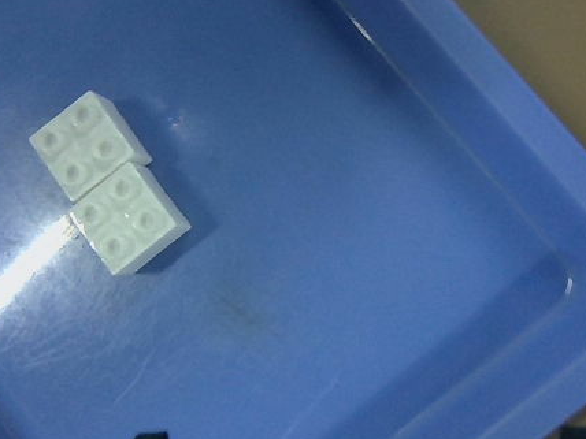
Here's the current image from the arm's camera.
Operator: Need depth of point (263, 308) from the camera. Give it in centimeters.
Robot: roughly 25.6 centimeters
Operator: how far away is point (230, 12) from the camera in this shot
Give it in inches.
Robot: roughly 10.4 inches
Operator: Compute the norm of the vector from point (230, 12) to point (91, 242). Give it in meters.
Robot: roughly 0.110 meters
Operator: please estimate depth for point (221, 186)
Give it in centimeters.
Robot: roughly 26.2 centimeters
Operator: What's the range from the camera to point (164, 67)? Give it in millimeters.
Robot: roughly 269 millimeters
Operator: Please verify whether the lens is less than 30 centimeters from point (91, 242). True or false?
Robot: true
